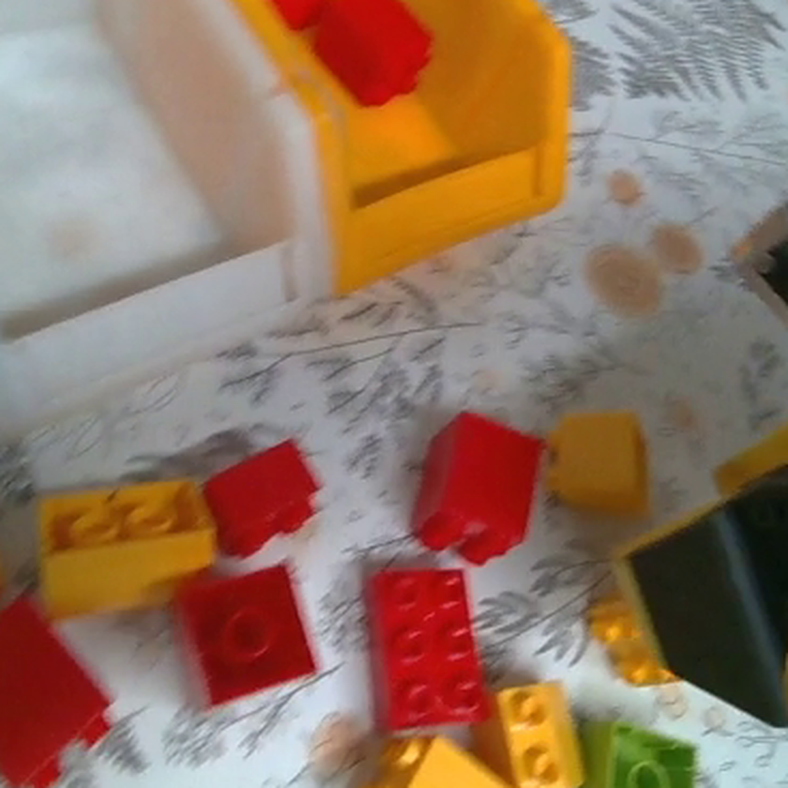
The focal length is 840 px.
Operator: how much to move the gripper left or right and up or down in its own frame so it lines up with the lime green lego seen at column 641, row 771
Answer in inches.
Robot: 3.5 to the right, 6.6 down
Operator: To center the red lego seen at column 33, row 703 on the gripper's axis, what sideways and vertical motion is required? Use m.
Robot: 0.086 to the left, 0.105 down
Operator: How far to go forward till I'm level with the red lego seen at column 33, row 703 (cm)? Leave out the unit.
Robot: 8.3
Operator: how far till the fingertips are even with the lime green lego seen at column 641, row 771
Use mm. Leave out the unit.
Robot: 111
